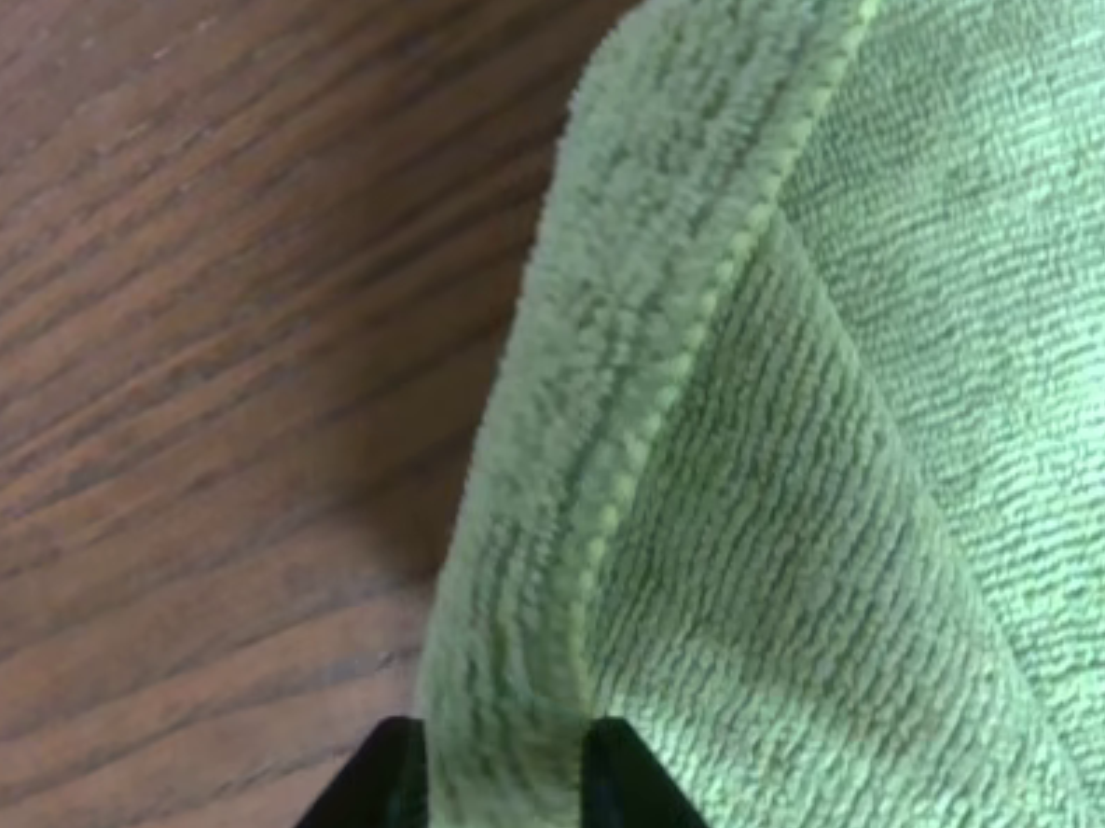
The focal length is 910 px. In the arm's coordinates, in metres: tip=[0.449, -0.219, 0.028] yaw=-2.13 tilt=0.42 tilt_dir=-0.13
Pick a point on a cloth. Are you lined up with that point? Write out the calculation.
Cloth: pixel (921, 518)
Going straight down, the gripper lands at: (497, 743)
Error right in the image ≈ 0.048 m
Error up in the image ≈ 0.024 m
Image right, in the arm's axes = (cos(yaw), sin(yaw)) = (cos(-2.13), sin(-2.13)) = (-0.531, -0.848)
Image up, in the arm's axes = (-sin(yaw), cos(yaw)) = (0.848, -0.531)
Move = error right × image right + error up × image up = 0.048 × (-0.531, -0.848) + 0.024 × (0.848, -0.531) = (-0.005, -0.053) m
New position = tip + move = (0.449, -0.219) + (-0.005, -0.053) = (0.444, -0.272) m
Length of the move = √((-0.005)² + (-0.053)²) = 0.053 m
Lined up (within 0.02 m)? 0.053 ≥ 0.02, so no
